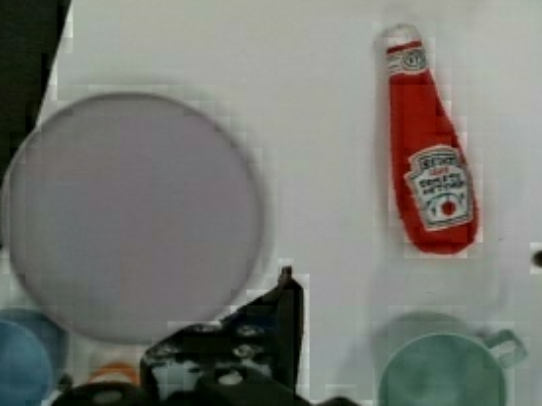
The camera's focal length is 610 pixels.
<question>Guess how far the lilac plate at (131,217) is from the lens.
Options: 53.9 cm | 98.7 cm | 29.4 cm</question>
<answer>53.9 cm</answer>
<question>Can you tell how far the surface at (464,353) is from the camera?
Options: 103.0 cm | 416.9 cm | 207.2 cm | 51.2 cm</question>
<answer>51.2 cm</answer>
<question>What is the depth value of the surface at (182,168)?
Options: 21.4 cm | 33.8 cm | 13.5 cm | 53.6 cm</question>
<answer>53.6 cm</answer>
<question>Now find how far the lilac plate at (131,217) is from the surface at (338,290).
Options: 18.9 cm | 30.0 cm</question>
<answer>18.9 cm</answer>
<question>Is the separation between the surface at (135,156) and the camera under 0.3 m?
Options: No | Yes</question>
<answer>No</answer>
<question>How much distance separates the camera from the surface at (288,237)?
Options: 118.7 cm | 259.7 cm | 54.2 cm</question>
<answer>54.2 cm</answer>
